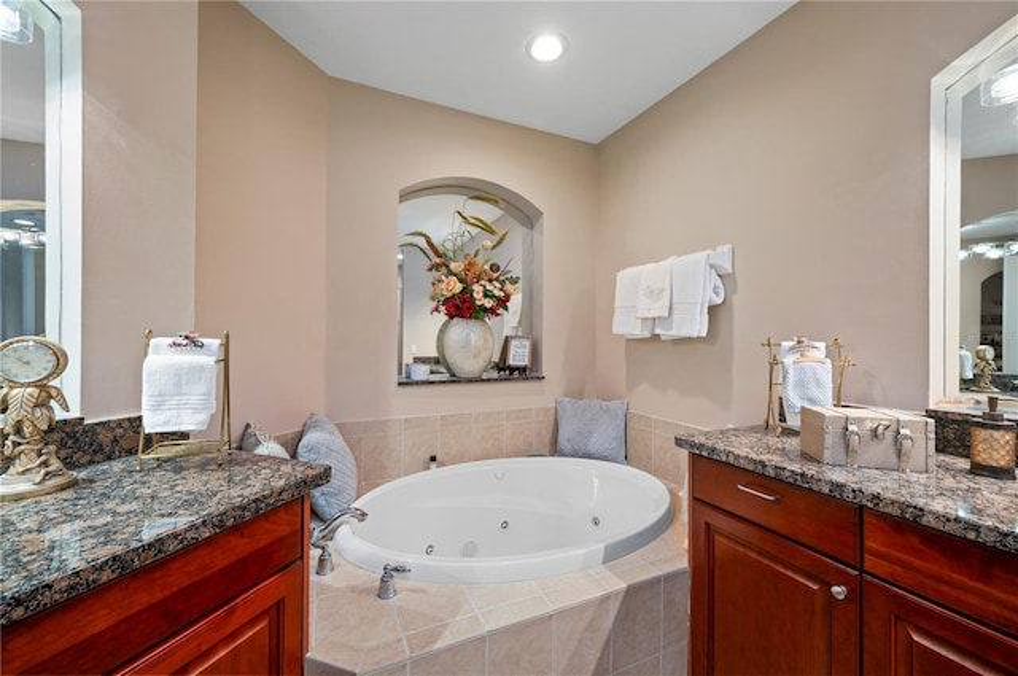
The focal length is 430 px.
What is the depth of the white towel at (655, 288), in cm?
220.3
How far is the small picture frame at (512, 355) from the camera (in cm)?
269.5
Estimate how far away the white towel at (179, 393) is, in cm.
98.3
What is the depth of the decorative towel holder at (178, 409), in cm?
103.5
